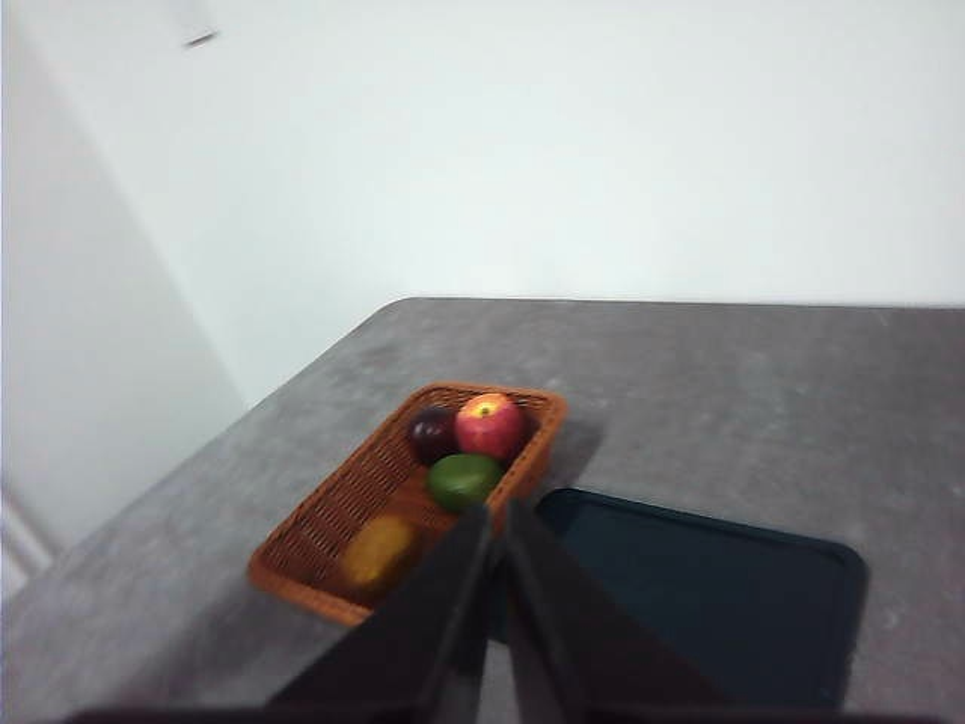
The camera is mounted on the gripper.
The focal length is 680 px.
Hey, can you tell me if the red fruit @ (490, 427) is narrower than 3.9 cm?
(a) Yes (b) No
(b)

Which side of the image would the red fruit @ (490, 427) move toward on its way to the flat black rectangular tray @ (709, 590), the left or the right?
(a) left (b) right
(b)

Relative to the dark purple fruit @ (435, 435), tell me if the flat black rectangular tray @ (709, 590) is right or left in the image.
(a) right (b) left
(a)

